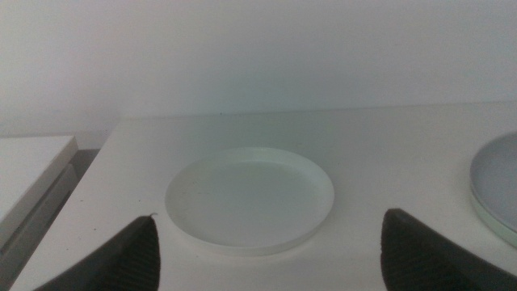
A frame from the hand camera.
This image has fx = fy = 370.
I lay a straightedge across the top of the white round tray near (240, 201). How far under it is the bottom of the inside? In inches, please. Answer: 0.6 in
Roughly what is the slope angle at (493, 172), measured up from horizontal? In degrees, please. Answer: 2°
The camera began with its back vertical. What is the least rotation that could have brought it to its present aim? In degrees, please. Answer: 28°
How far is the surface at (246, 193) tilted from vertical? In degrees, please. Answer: 90°
